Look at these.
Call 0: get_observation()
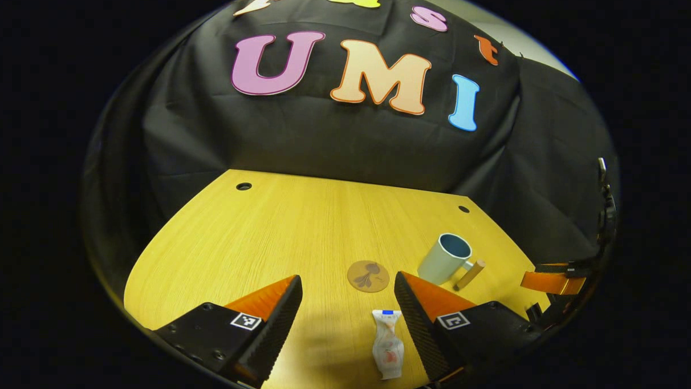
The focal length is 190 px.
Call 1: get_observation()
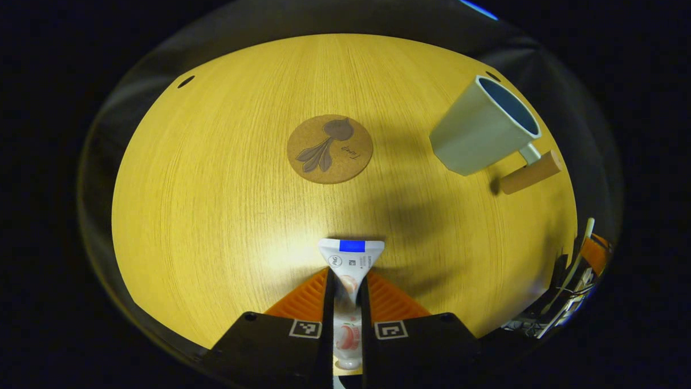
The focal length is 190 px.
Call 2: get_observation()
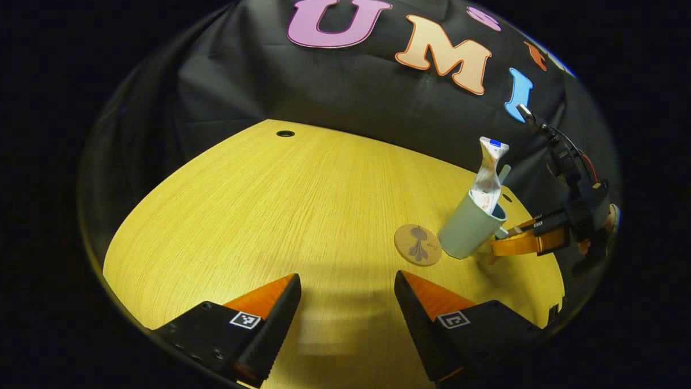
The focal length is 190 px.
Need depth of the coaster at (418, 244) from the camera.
25.4 cm
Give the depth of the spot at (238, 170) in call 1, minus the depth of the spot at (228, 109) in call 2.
-29.0 cm
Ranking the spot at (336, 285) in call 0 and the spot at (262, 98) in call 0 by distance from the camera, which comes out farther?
the spot at (262, 98) in call 0
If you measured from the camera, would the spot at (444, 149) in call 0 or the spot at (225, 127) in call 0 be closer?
the spot at (225, 127) in call 0
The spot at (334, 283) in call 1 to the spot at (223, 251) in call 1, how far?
11.5 cm
